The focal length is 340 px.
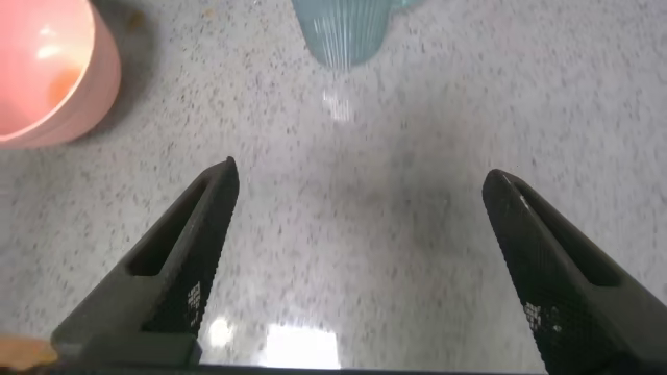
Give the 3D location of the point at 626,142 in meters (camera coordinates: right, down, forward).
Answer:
(0.245, -0.041, 0.277)

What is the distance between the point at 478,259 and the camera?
0.877ft

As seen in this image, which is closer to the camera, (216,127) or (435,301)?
(435,301)

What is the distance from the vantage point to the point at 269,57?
31.2 cm

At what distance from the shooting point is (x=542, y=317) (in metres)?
0.09

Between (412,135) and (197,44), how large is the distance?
219 millimetres

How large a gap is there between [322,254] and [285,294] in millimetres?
43

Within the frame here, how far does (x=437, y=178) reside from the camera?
0.923 ft

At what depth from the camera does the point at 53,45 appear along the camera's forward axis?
0.31 meters

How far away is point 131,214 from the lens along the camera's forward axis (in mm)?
293

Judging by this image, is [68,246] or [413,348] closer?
[413,348]

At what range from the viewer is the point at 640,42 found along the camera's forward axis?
0.29 m

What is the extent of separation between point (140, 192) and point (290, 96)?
15.7cm

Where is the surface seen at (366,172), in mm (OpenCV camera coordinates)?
(30, -16, 286)

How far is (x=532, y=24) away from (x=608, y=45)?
0.07 m

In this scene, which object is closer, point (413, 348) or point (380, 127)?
point (413, 348)

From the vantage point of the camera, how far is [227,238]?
0.28 meters

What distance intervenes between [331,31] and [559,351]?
23.9cm

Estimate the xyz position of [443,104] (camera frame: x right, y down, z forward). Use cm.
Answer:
(9.7, -7.5, 29.3)

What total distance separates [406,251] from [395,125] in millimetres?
107

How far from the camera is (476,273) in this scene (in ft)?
0.87

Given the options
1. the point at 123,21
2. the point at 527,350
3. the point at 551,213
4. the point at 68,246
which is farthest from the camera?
the point at 123,21

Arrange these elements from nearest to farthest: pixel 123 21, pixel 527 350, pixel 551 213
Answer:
pixel 551 213 → pixel 527 350 → pixel 123 21
